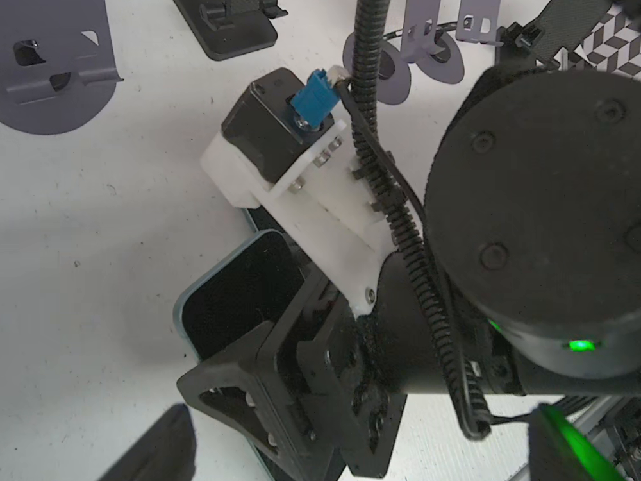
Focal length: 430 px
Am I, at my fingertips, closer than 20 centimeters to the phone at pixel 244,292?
Yes
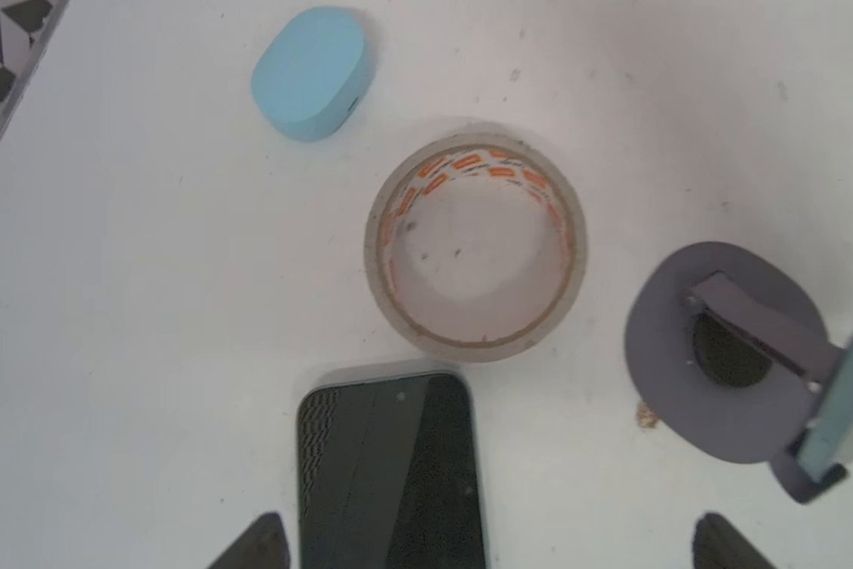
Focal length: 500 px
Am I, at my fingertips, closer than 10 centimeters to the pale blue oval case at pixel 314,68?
No
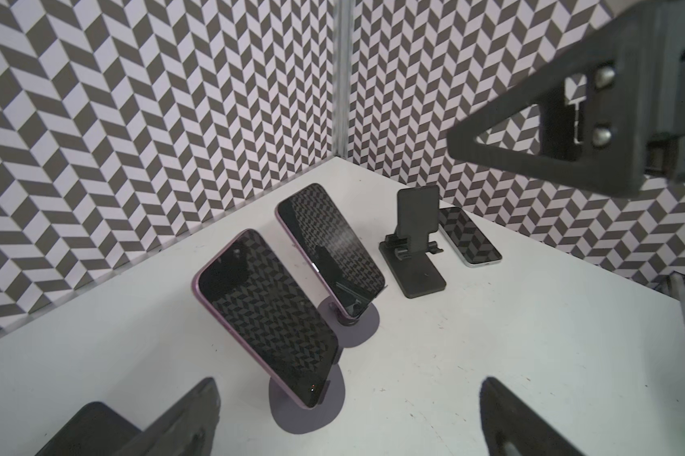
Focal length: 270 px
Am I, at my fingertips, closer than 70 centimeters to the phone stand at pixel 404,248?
Yes
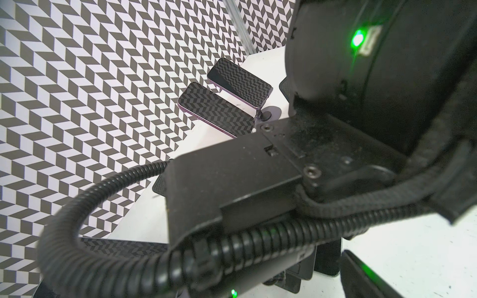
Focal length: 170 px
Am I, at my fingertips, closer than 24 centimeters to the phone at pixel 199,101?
No
